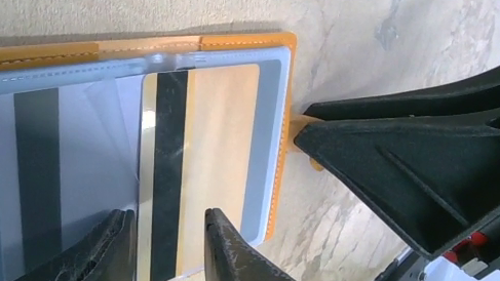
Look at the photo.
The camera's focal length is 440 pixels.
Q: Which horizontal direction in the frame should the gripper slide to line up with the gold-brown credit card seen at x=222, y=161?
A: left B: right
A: B
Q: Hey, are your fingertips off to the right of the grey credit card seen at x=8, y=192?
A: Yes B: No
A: A
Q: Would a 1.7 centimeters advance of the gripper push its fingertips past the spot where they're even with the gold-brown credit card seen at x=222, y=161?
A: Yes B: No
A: B
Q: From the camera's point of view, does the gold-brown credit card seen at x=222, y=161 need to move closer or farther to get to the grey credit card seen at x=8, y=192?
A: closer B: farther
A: A
